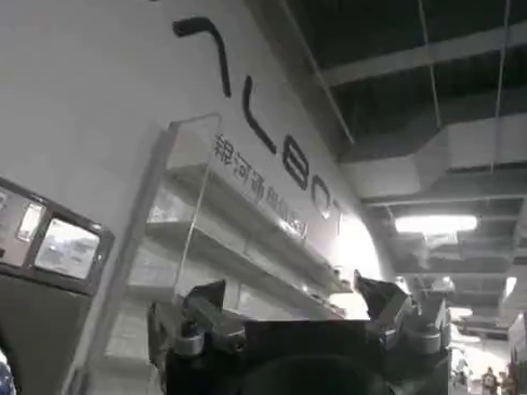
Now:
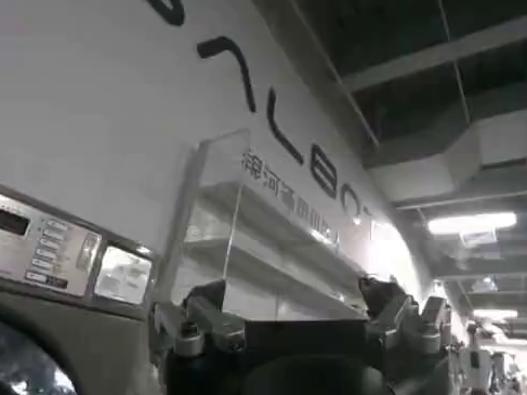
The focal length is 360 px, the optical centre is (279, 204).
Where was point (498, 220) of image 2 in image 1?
[460, 222]
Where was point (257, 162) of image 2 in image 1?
[228, 148]
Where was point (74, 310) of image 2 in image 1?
[10, 280]
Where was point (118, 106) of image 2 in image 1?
[85, 78]
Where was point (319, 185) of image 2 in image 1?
[291, 176]
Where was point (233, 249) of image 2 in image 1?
[195, 233]
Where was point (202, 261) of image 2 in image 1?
[163, 243]
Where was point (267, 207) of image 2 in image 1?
[234, 193]
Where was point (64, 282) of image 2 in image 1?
[0, 251]
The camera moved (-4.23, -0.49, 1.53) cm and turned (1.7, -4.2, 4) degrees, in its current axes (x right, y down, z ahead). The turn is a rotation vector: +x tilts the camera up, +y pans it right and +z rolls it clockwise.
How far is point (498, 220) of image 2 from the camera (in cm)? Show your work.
Same point in image 1: (460, 222)
Lens distortion: small
With the camera's turn undone = (460, 222) rotated by (-1.7, 4.2, -4) degrees = (496, 220)
Shift in x = 496 - 498 = -2 px, too small to triangulate
Estimated depth ≈ 593.6 cm
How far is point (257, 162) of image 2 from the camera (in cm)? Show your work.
Same point in image 1: (228, 148)
Lens distortion: small
With the camera's turn undone = (228, 148) rotated by (-1.7, 4.2, -4) degrees = (251, 162)
Shift in x = 251 - 257 = -6 px, too small to triangulate
Estimated depth ≈ 266.4 cm
